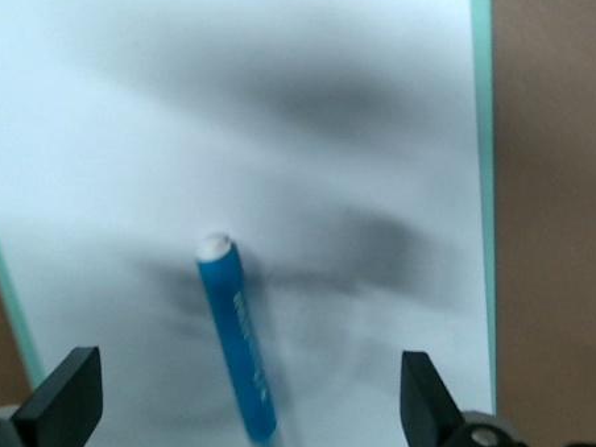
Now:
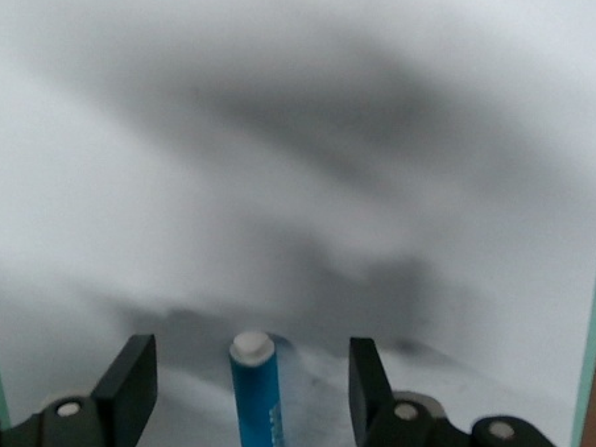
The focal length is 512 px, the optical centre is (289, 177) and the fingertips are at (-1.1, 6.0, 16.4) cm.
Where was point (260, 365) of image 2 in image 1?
[219, 260]
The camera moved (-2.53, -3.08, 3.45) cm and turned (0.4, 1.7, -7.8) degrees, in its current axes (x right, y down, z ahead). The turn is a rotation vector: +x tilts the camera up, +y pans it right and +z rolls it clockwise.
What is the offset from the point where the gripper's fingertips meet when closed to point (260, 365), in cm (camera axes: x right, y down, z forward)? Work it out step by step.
Match in image 1: (219, 260)
Lens distortion: small
Corrected for the turn = (219, 260) rotated by (-0.4, -1.7, 7.8) degrees = (192, 253)
Parallax in y = 253 - 365 = -112 px
Pixels from centre = 253 - 177 = 76 px
Depth = (focal length · move down - pixels from centre · move ahead) / parallax = (512 · (-3.08) - 76 · 3.45) / (-112) = (-1576.96 - 262.2) / (-112) = -1839.16 / (-112) = 16.4 cm
Right of the camera = (x - centre x) · depth / focal length = (260 - 289) · 16.4 / 512 = -0.9 cm
Down from the camera = (y - centre y) · depth / focal length = (365 - 177) · 16.4 / 512 = 6.0 cm
Offset = (right, down, depth) - fingertips = (-0.9, 6.0, 16.4) - (-1.1, 6.0, 16.4) = (0.2, 0.0, 0.0) cm
Is that point where the fingertips would close? yes
